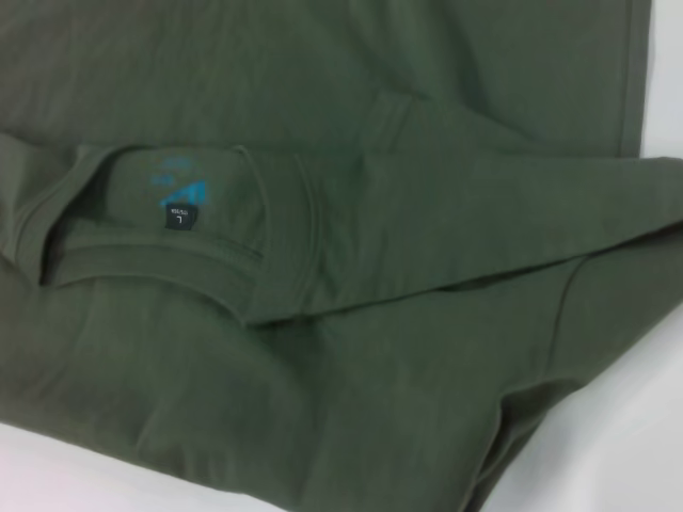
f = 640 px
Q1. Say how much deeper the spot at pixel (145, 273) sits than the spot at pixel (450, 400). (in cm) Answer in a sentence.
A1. Taking the spot at pixel (450, 400) as the reference, the spot at pixel (145, 273) is farther away by 9.7 cm.

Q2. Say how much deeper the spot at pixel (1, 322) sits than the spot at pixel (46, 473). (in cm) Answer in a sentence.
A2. Taking the spot at pixel (46, 473) as the reference, the spot at pixel (1, 322) is farther away by 5.2 cm.

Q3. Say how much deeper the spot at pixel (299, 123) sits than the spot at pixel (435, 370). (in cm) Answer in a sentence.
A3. Taking the spot at pixel (435, 370) as the reference, the spot at pixel (299, 123) is farther away by 9.1 cm.

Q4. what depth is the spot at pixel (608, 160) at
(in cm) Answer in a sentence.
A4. Relative to the camera, the spot at pixel (608, 160) sits at a depth of 26.8 cm.

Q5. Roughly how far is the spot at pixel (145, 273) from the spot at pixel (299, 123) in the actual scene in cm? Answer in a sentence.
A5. In the real scene, the spot at pixel (145, 273) and the spot at pixel (299, 123) are separated by 11.4 cm, point to point.

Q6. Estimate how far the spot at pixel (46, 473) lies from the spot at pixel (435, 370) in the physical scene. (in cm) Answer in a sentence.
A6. In the real scene, the spot at pixel (435, 370) and the spot at pixel (46, 473) are separated by 20.1 cm, point to point.

